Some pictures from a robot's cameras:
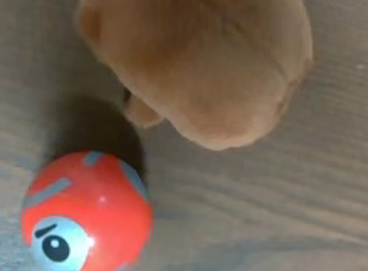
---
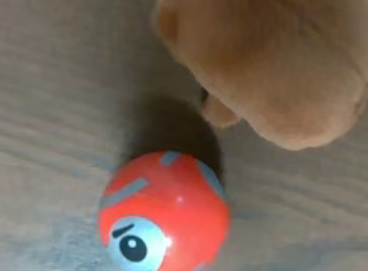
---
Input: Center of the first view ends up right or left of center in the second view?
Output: Right.
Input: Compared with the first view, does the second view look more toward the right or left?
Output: Left.
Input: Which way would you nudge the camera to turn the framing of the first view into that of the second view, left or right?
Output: Left.
